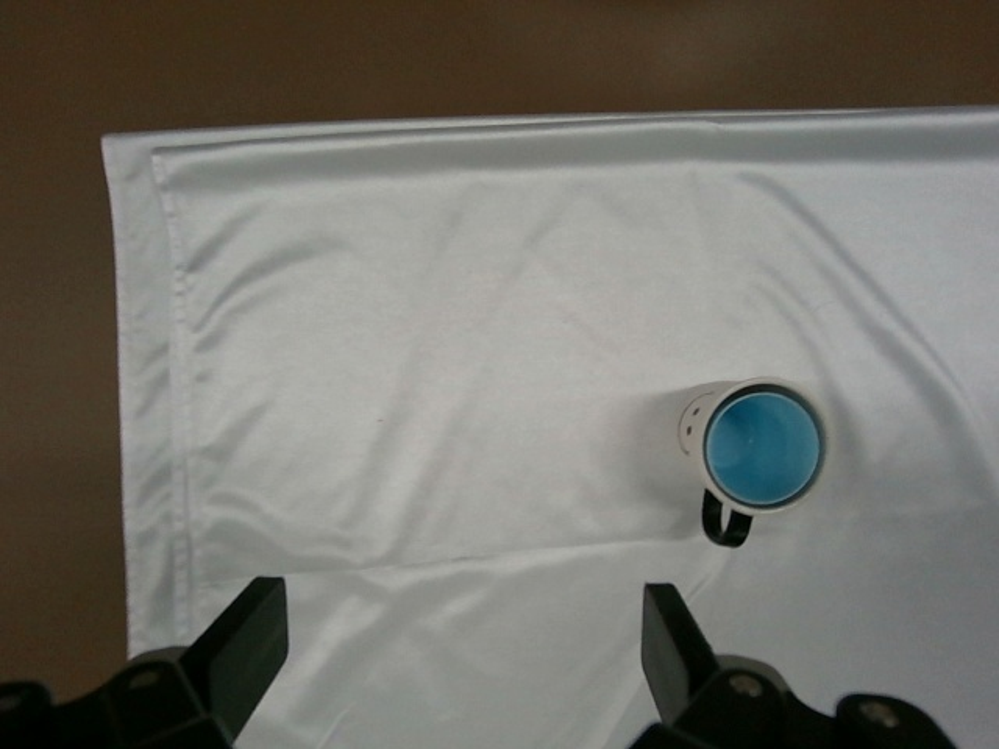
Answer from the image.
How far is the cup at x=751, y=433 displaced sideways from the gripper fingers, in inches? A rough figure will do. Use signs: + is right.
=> 8
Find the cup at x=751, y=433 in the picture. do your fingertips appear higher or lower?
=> lower
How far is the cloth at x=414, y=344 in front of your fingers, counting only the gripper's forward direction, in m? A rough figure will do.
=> 0.34
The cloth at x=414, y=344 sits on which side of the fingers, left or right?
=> left
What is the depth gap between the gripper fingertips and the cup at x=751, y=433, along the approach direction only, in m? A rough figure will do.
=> 0.32
